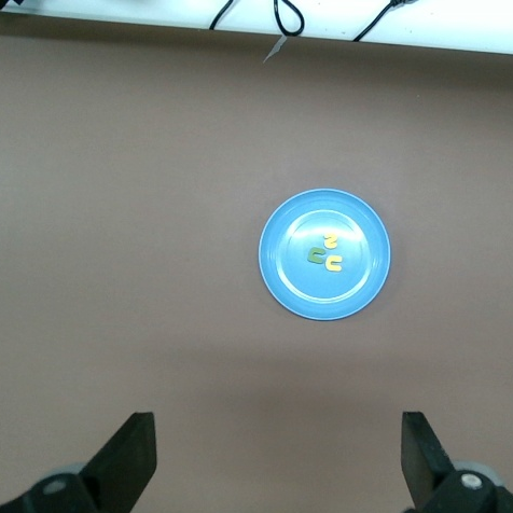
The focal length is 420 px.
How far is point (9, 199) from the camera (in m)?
0.658
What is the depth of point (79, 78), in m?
0.655
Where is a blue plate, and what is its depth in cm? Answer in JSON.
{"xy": [326, 250], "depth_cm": 64.0}
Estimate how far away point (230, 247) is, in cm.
65.2
